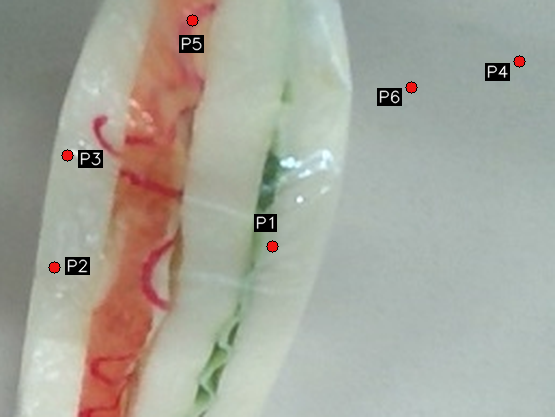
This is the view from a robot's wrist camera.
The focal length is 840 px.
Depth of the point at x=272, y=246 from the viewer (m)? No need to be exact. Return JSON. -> {"result_m": 0.13}
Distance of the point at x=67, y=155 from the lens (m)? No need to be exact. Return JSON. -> {"result_m": 0.12}
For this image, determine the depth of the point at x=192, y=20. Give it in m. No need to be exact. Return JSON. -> {"result_m": 0.12}
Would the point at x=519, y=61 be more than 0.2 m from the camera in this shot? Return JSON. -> {"result": true}
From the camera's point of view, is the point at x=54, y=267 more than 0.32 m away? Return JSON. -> {"result": false}
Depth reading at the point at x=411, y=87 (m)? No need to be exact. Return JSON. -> {"result_m": 0.26}
